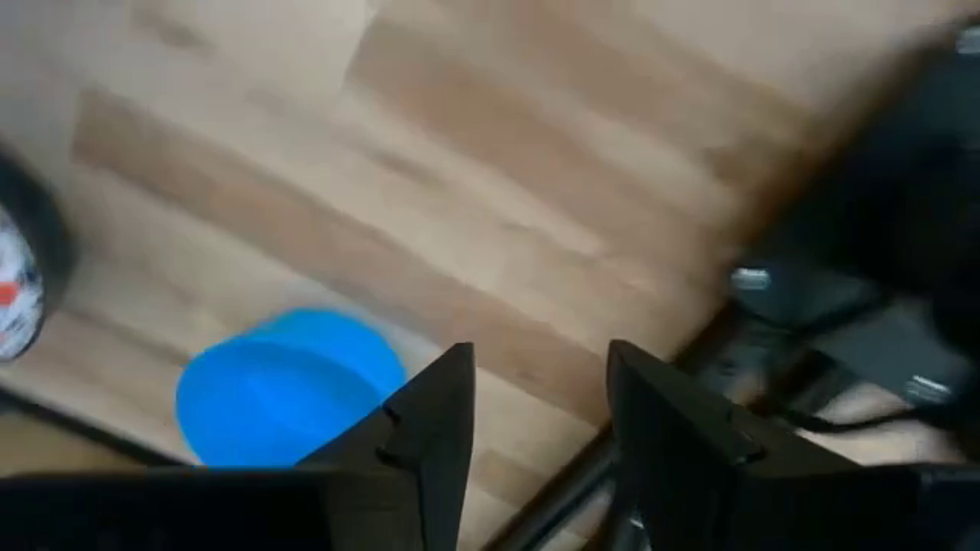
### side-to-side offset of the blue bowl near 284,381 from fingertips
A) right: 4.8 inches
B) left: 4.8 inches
B) left: 4.8 inches

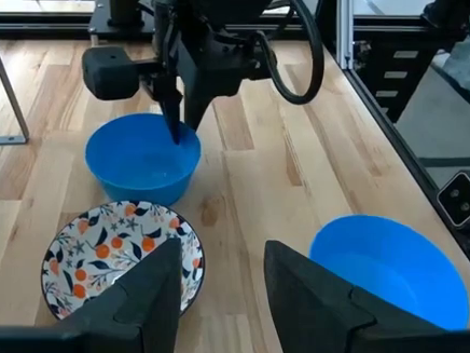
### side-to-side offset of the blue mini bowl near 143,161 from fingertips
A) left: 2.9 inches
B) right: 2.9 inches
A) left: 2.9 inches

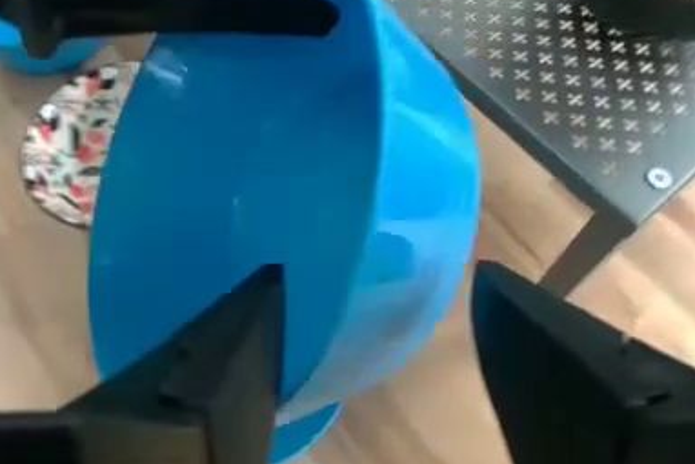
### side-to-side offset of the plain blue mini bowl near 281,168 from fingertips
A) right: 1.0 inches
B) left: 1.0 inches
B) left: 1.0 inches

